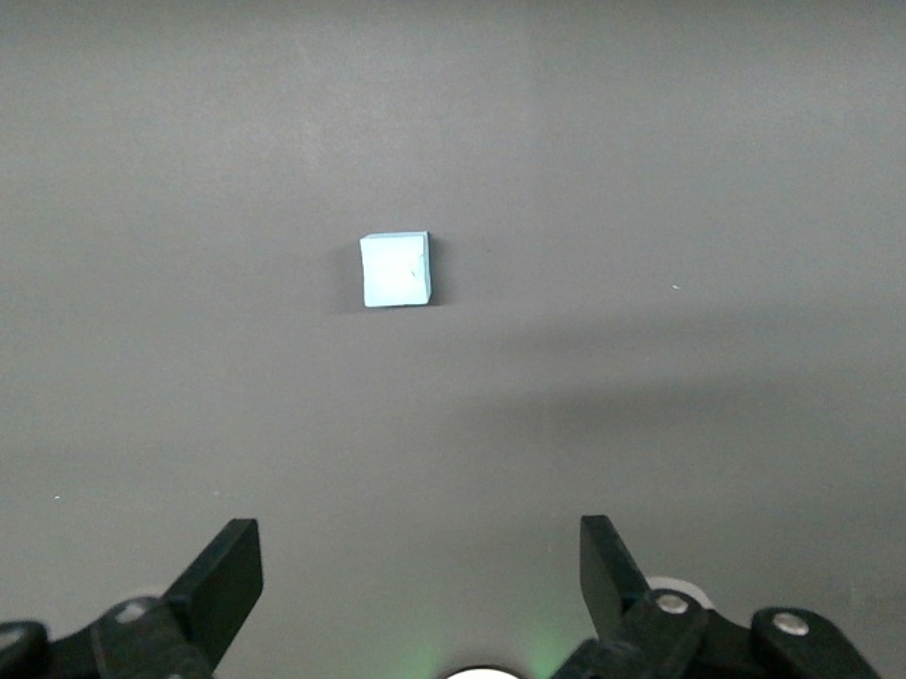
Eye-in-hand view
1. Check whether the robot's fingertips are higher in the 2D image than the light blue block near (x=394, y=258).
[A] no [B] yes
A
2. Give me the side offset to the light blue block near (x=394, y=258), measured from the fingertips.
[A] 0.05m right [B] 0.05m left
B
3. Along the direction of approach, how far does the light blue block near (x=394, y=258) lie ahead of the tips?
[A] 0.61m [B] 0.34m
B
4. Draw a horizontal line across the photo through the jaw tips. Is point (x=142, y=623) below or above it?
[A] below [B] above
A
